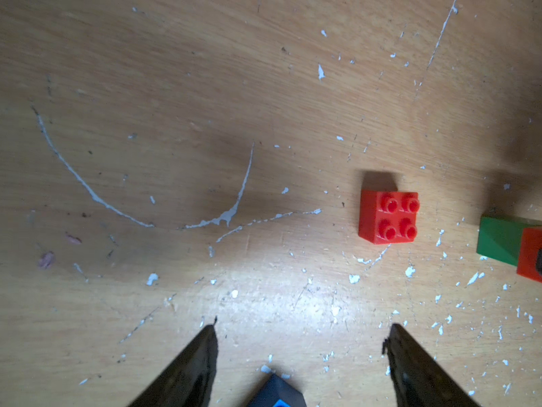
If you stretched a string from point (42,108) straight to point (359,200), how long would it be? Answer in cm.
17.5cm
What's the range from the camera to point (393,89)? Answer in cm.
14.9cm
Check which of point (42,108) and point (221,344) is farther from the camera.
point (221,344)
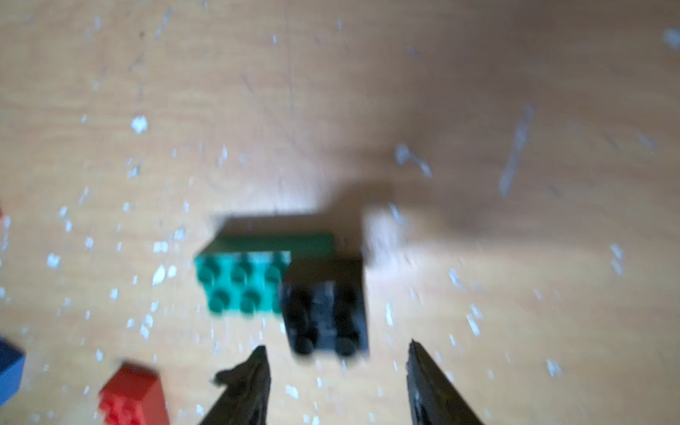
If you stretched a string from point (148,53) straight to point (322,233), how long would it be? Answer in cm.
10.0cm
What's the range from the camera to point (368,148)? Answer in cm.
10.7cm
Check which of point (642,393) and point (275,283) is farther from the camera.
point (642,393)
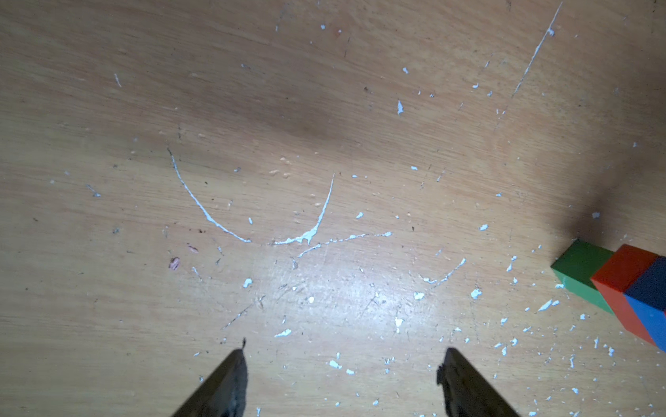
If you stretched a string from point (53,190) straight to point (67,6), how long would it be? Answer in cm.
9.1cm
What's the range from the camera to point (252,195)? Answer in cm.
17.2cm
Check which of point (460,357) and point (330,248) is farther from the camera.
point (330,248)
